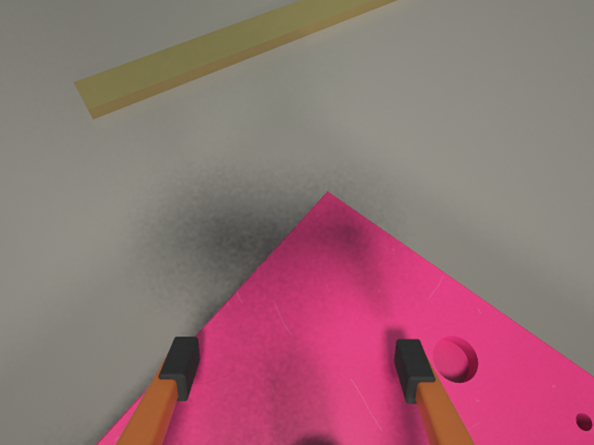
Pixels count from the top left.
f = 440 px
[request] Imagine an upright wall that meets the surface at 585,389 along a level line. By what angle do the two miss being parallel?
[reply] 90°.
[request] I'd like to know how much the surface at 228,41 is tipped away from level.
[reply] 0°.
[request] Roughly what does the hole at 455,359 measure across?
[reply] 1.2 cm.
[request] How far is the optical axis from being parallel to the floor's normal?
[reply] 27°.
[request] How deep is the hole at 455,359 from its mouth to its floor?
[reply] 0.6 cm.
